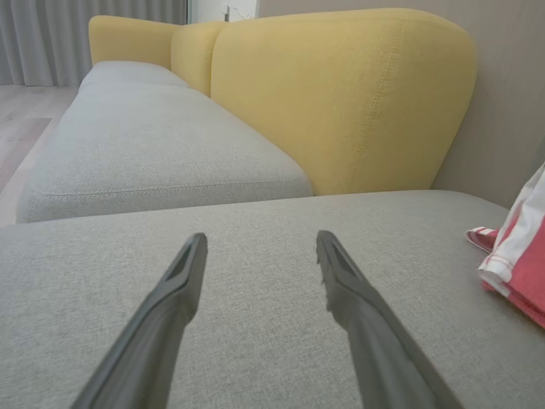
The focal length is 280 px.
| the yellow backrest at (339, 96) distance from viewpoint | 602 mm |
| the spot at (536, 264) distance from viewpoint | 234 mm |
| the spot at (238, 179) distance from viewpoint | 540 mm |
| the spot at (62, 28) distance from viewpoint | 2634 mm |
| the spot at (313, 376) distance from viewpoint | 171 mm |
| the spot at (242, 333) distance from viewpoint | 190 mm |
